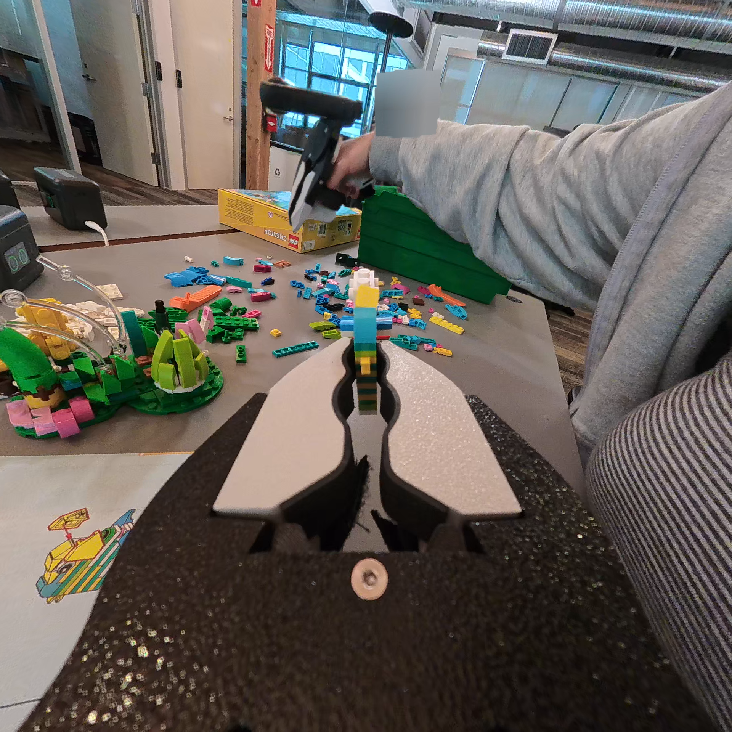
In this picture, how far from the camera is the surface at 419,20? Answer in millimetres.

approx. 4906 mm

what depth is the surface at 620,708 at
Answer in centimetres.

approx. 3.8 cm

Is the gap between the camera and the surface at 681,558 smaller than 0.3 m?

yes

